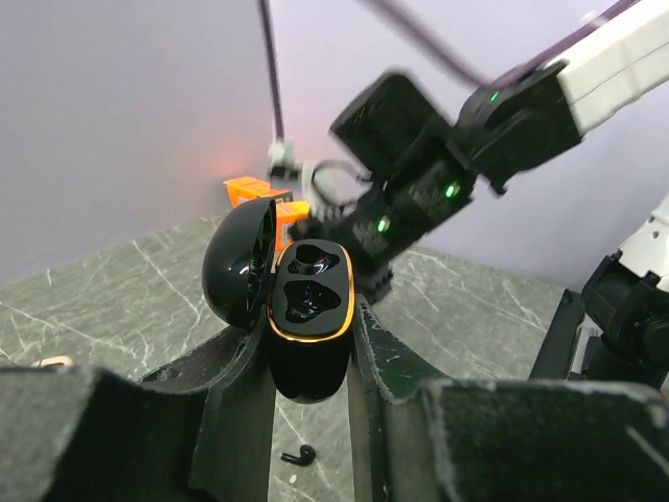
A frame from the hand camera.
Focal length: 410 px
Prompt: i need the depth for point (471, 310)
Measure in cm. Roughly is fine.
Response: 59 cm, roughly.

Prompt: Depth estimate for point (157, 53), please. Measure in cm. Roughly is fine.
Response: Roughly 71 cm from the viewpoint.

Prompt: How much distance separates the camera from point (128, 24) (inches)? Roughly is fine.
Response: I'd estimate 26 in.

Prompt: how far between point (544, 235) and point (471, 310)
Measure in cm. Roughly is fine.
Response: Around 22 cm, point to point.

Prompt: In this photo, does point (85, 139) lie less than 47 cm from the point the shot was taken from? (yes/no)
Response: no

